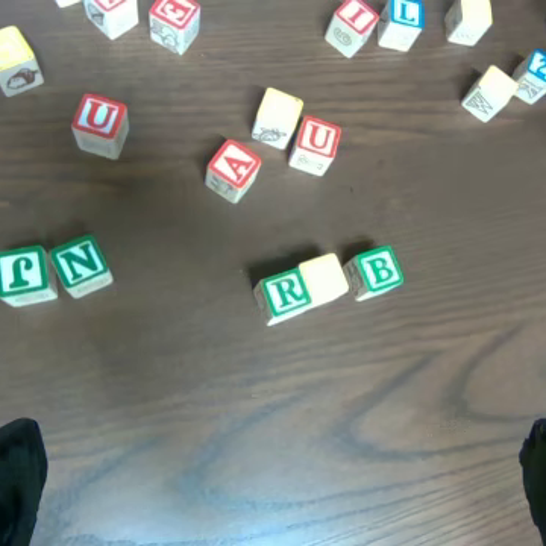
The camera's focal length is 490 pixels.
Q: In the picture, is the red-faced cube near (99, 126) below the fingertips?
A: No.
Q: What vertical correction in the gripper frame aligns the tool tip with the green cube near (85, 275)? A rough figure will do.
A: Move the gripper 0.07 m down.
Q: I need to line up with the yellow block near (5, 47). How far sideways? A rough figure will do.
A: About 0.19 m left.
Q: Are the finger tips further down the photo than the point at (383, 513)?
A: No.
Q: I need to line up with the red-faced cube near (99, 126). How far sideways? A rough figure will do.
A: About 0.13 m left.
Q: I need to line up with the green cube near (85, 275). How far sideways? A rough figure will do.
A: About 0.12 m left.
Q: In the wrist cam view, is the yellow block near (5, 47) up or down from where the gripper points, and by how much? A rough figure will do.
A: Roughly 0.06 m up.
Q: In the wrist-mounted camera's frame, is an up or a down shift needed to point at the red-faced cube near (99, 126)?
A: In the picture, up.
